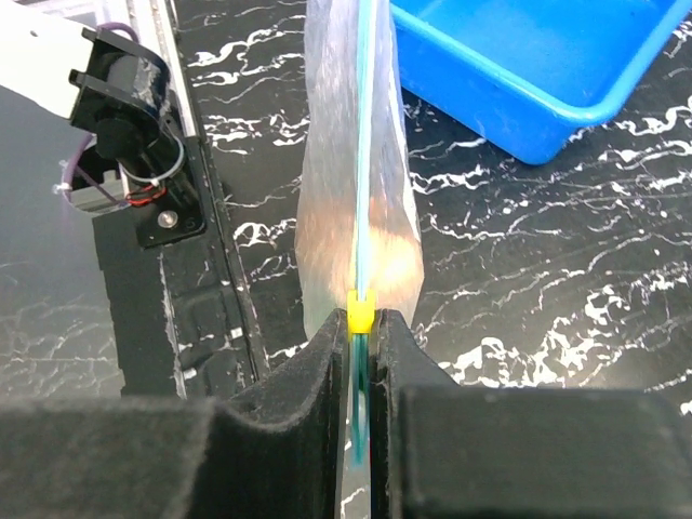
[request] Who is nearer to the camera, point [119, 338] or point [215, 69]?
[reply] point [119, 338]
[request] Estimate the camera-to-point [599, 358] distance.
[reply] approx. 16.6 inches
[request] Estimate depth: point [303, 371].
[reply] approx. 3.8 inches
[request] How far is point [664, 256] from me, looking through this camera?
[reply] approx. 18.0 inches
